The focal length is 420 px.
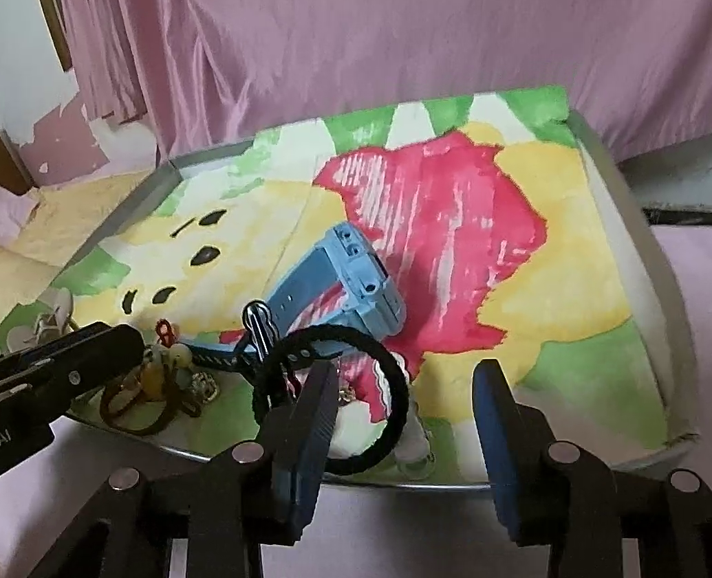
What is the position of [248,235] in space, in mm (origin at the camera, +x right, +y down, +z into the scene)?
(-72, -35, 274)

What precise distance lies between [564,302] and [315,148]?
0.707ft

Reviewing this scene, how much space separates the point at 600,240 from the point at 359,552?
0.178m

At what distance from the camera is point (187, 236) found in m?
0.297

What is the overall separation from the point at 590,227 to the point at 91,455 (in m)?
0.285

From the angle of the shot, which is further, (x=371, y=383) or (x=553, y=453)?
(x=371, y=383)

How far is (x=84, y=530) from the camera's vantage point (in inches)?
2.11

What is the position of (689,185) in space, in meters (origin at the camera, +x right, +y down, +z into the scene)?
(0.922, -0.278, 0.881)

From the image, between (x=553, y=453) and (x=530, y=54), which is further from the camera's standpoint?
(x=530, y=54)

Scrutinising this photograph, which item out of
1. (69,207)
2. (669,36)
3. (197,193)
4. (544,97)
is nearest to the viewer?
(544,97)

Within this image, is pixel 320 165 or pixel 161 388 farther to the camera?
pixel 320 165

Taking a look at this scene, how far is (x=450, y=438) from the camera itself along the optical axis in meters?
0.141

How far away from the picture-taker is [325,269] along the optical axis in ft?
0.618

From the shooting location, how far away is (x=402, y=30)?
2.453 feet

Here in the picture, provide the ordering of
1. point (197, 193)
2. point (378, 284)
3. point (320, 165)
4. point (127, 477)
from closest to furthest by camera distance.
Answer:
point (127, 477) → point (378, 284) → point (320, 165) → point (197, 193)

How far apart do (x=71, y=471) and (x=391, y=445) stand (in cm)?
17.2

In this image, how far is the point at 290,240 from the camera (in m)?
0.258

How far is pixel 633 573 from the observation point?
0.088 m

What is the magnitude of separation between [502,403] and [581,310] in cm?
9.3

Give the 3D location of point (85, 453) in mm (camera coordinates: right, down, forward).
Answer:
(-143, 87, 176)

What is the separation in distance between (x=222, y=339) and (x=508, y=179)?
0.187 meters

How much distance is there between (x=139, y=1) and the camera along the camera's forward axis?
0.760 metres

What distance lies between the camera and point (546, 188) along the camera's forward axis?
22.4cm
